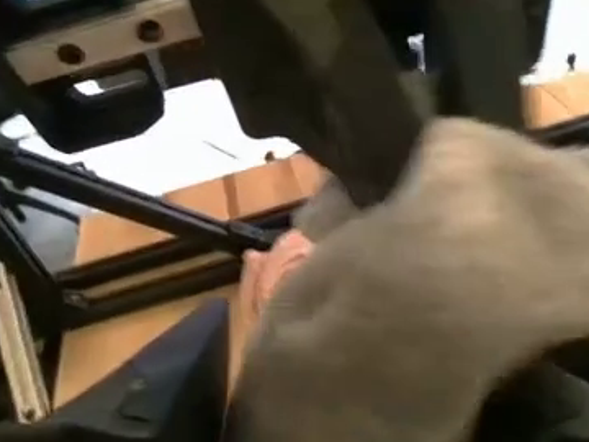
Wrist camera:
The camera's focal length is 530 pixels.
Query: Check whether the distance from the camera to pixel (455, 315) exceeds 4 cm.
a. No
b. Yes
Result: b
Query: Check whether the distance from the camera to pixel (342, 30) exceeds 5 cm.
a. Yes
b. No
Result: a
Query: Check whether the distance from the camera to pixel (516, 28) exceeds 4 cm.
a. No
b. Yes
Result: b
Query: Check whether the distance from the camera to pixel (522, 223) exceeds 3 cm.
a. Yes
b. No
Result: a
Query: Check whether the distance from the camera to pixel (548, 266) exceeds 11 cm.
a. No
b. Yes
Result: a
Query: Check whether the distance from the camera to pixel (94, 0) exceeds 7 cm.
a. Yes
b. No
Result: a
